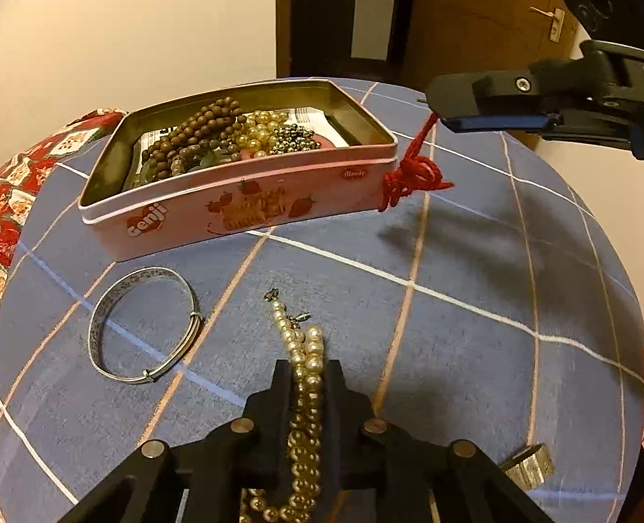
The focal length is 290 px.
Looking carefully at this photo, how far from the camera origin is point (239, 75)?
1118mm

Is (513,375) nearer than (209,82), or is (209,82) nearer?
(513,375)

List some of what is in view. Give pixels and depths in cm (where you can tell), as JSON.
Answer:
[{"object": "silver bangle", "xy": [144, 323]}, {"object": "red tassel", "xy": [411, 175], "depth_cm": 11.9}, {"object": "pearl necklace", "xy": [304, 408]}, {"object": "metal watch strap", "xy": [530, 465]}, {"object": "wooden door", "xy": [483, 19]}, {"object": "pink tin", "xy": [225, 204], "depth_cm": 15.5}]

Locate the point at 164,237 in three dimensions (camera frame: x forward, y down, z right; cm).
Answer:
(15.6, -1.6, -9.3)

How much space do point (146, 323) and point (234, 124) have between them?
0.161 metres

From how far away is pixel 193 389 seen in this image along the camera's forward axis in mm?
113

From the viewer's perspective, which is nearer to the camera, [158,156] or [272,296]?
[272,296]

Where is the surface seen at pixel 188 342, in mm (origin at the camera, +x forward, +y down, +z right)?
(125, 37, -63)

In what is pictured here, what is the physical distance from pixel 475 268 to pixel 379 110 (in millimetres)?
227

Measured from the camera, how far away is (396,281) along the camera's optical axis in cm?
15.8

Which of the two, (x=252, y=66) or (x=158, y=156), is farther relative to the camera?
(x=252, y=66)

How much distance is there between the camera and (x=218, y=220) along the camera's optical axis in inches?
6.38

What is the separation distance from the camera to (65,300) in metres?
0.129

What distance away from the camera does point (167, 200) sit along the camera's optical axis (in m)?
0.138

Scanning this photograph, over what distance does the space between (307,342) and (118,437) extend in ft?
0.335

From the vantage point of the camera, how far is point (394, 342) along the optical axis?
135 mm

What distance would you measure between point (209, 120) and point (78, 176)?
15.0cm

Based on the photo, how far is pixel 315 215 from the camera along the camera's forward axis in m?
0.184
